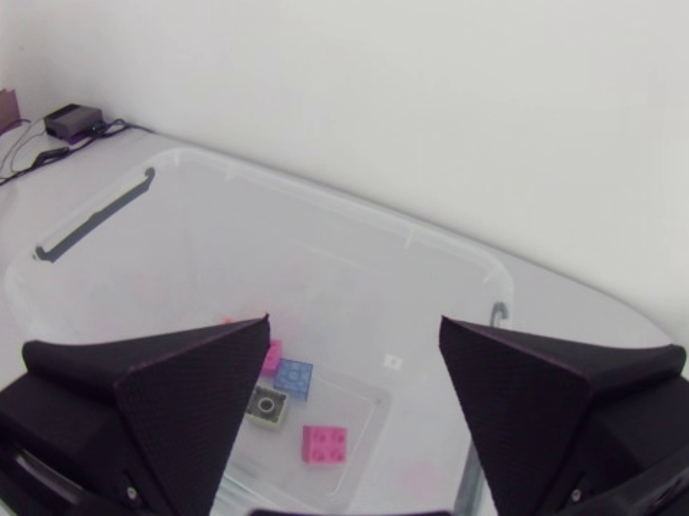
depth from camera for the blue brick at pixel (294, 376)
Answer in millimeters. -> 280
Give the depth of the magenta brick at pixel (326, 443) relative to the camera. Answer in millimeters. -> 244
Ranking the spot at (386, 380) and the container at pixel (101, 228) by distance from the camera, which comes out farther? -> spot at (386, 380)
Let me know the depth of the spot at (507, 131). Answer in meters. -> 0.386
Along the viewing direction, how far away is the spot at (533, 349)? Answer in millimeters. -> 60
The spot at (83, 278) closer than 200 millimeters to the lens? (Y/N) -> N.
